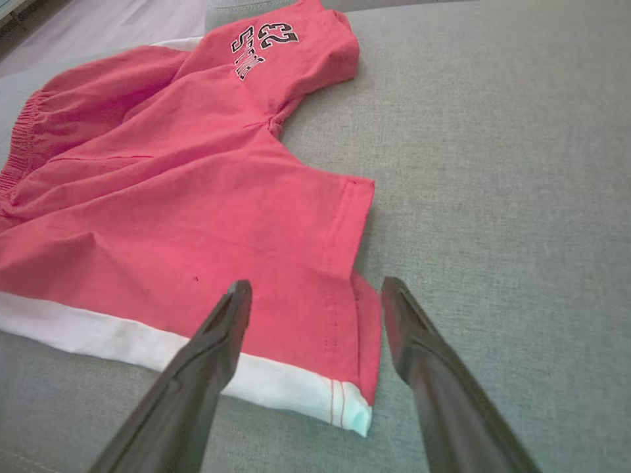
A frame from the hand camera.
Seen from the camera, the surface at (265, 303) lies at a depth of 17.5 cm.
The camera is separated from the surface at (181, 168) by 21.7 cm.
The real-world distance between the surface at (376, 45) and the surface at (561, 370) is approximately 29.1 cm.
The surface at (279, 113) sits 24.8 cm from the camera.
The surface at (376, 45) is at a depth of 30.6 cm.
